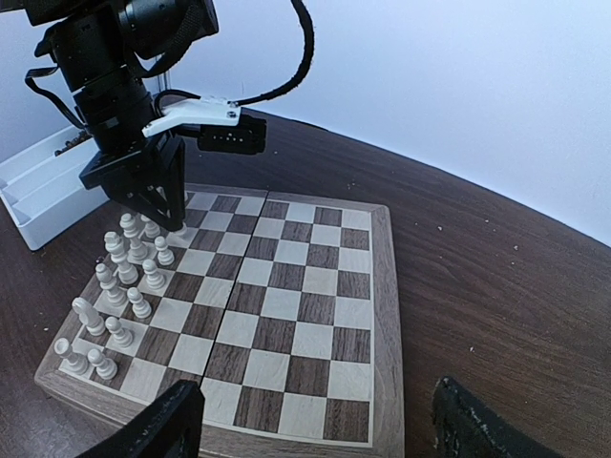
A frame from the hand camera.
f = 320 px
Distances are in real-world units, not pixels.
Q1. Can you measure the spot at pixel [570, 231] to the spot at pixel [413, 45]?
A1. about 40.2 cm

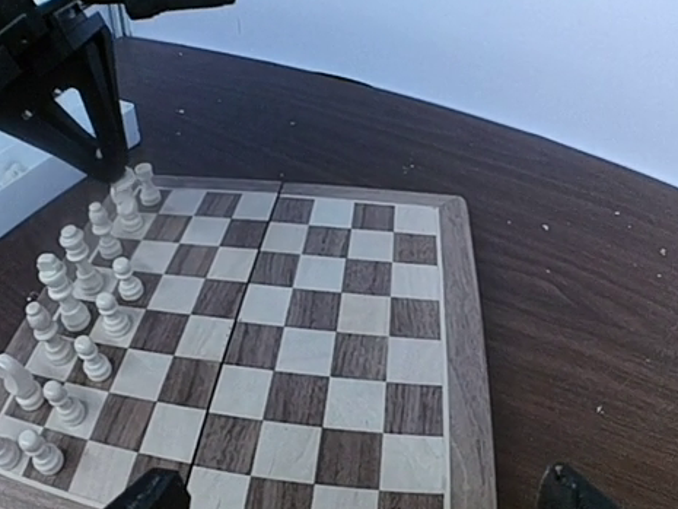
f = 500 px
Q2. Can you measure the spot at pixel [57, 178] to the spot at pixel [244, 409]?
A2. about 31.2 cm

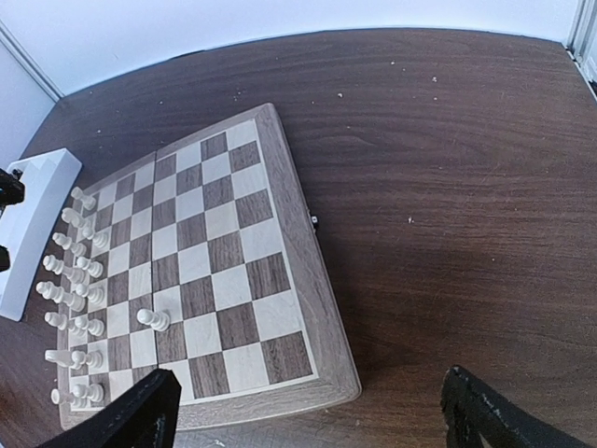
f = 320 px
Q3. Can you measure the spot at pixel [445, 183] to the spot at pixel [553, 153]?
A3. about 12.9 cm

